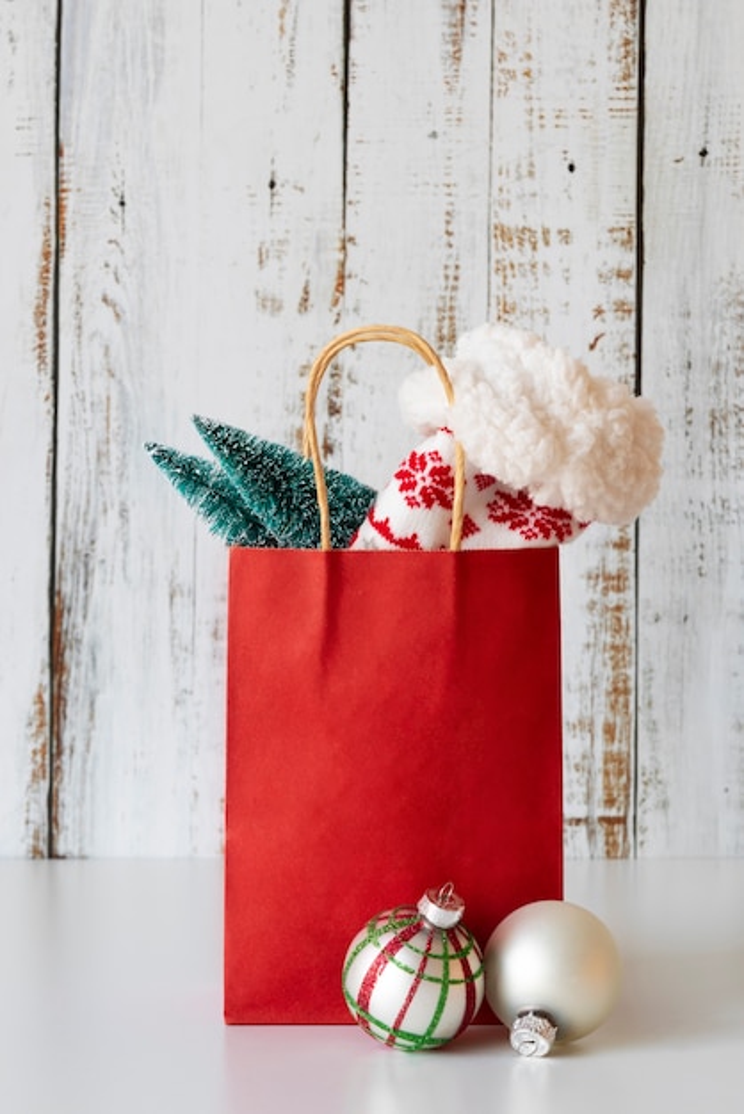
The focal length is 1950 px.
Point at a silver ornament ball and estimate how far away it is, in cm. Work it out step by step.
Pixel: (550, 974)
Opposite edges: (536, 1054), (563, 901)
Size in pixels = √((563 − 536)² + (1054 − 901)²) = 155 px
True size ≈ 6.6 cm
Distance from the camera = focal length × true size ÷ size in pixels = 1950 × 6.6 ÷ 155 = 83.0 cm
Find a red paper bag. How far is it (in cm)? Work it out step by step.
Pixel: (381, 755)
Opposite edges: (278, 1022), (460, 552)
Size in pixels = √((460 − 278)² + (1022 − 552)²) = 504 px
True size ≈ 22.2 cm
Distance from the camera = focal length × true size ÷ size in pixels = 1950 × 22.2 ÷ 504 = 85.9 cm
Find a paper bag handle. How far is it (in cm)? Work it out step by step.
Pixel: (312, 429)
Opposite edges: (356, 328), (451, 548)
Size in pixels = √((451 − 356)² + (548 − 328)²) = 240 px
True size ≈ 10.7 cm
Distance from the camera = focal length × true size ÷ size in pixels = 1950 × 10.7 ÷ 240 = 86.9 cm
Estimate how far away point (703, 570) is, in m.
1.156
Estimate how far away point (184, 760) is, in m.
1.154
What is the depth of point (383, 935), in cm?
82.1
